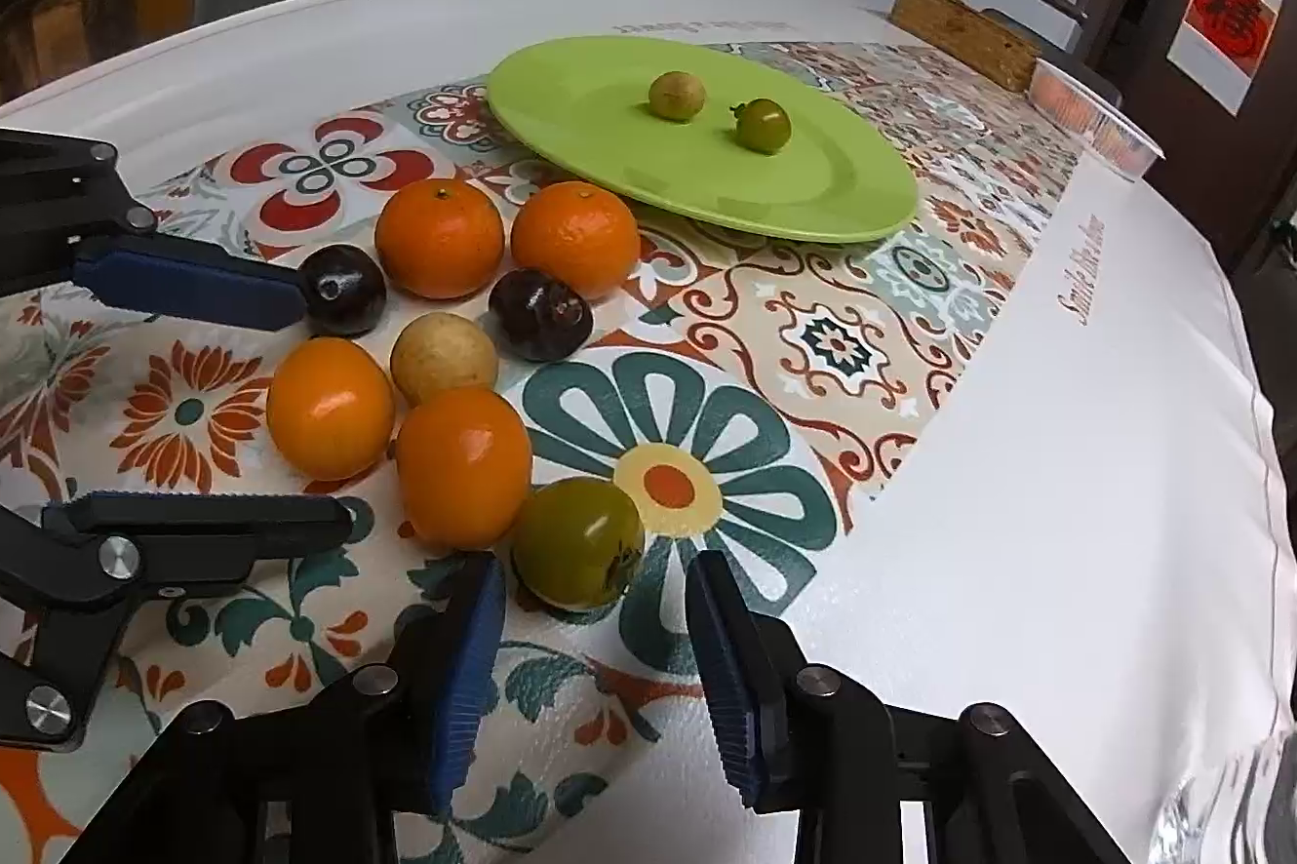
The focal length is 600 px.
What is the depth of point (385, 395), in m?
0.13
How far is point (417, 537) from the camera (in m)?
0.13
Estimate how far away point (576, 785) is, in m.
0.10
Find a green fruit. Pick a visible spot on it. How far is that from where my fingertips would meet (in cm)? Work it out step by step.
Where the fingertips would meet: pixel (600, 569), depth: about 12.9 cm
Green fruit: pixel (577, 558), depth: about 11.3 cm
Ahead = object depth - fingertip depth = 11.3 - 12.9 = -1.6 cm
Right of the fingertips: about -0.5 cm
Down from the fingertips: about -0.7 cm
Distance = sqrt(ahead^2 + right^2 + down^2) = sqrt((-1.6)^2 + (-0.5)^2 + (-0.7)^2) = 1.8 cm
